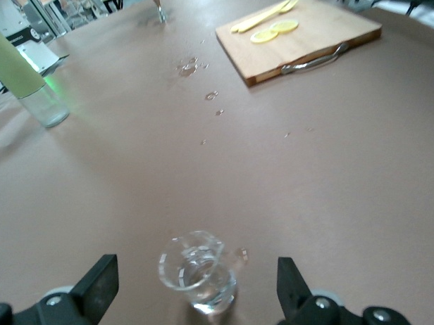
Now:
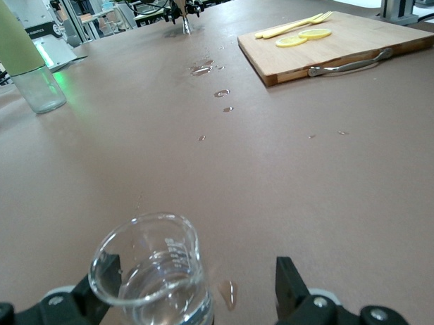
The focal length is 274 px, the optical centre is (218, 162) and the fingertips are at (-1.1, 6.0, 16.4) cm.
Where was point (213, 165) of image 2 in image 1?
[216, 166]
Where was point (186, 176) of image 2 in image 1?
[197, 177]
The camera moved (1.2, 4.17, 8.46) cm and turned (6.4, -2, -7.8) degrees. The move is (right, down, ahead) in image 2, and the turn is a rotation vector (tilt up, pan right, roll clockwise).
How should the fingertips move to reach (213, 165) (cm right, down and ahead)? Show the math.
Match in image 1: (216, 166)
Lens distortion: small
Without the rotation = (216, 166) rotated by (-6.4, 2, 7.8) degrees = (223, 197)
Disparity in y = 197 - 165 = 32 px
Pixels from centre = 197 - 162 = 35 px
Depth = (focal length * move down - pixels from centre * move ahead) / disparity = (274 * 4.17 - 35 * 8.46) / 32 = (1142.58 - 296.1) / 32 = 846.48 / 32 = 26.5 cm
Right of the camera = (x - centre x) * depth / focal length = (213 - 218) * 26.5 / 274 = -0.5 cm
Down from the camera = (y - centre y) * depth / focal length = (165 - 162) * 26.5 / 274 = 0.3 cm
Offset = (right, down, depth) - fingertips = (-0.5, 0.3, 26.5) - (-1.1, 6.0, 16.4) = (0.6, -5.7, 10.1) cm
Between the fingers? no
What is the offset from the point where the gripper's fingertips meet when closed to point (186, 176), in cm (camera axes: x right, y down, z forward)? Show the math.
Match in image 1: (197, 177)
Lens distortion: small
Without the rotation = (197, 177) rotated by (-6.4, 2, 7.8) degrees = (202, 205)
Disparity in y = 205 - 176 = 29 px
Pixels from centre = 205 - 162 = 43 px
Depth = (focal length * move down - pixels from centre * move ahead) / disparity = (274 * 4.17 - 43 * 8.46) / 29 = (1142.58 - 363.78) / 29 = 778.8 / 29 = 26.9 cm
Right of the camera = (x - centre x) * depth / focal length = (186 - 218) * 26.9 / 274 = -3.1 cm
Down from the camera = (y - centre y) * depth / focal length = (176 - 162) * 26.9 / 274 = 1.4 cm
Offset = (right, down, depth) - fingertips = (-3.1, 1.4, 26.9) - (-1.1, 6.0, 16.4) = (-2.0, -4.6, 10.5) cm
Between the fingers? no
